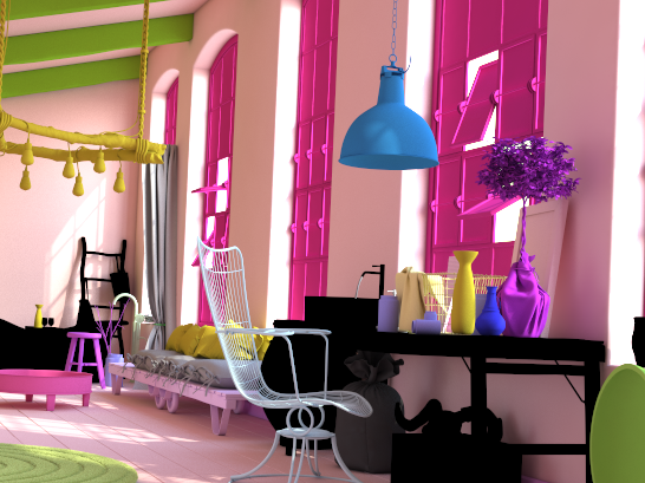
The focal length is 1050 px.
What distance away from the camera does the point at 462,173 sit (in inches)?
256

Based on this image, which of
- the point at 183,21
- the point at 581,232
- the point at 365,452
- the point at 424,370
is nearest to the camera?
the point at 581,232

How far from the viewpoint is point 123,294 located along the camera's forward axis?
40.4 ft

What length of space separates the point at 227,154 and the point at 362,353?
5150mm

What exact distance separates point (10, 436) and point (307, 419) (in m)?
1.94

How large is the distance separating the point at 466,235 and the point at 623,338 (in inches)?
66.8

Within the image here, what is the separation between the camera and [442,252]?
6.68 metres

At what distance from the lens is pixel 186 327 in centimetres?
965

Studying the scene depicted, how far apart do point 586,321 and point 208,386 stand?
10.8ft

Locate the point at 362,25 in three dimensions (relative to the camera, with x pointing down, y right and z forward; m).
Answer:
(-1.52, 0.27, 7.49)

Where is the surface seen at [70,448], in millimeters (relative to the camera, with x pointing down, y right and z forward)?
(1257, -1532, 6240)

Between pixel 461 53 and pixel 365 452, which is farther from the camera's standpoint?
pixel 461 53

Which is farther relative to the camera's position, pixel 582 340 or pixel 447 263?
pixel 447 263

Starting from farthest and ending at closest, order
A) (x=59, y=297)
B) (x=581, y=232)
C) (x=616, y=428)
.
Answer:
(x=59, y=297), (x=581, y=232), (x=616, y=428)

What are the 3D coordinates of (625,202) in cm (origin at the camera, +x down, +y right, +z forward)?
(-18, 138, 492)

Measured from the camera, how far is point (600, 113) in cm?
501

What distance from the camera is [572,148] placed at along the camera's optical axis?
519 cm

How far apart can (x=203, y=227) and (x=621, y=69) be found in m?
6.93

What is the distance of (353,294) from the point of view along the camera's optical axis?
7.30m

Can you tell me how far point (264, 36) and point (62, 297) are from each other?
514 centimetres

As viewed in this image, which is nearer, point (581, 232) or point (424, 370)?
point (581, 232)

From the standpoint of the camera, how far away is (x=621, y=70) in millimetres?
4946

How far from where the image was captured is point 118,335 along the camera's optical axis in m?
12.8
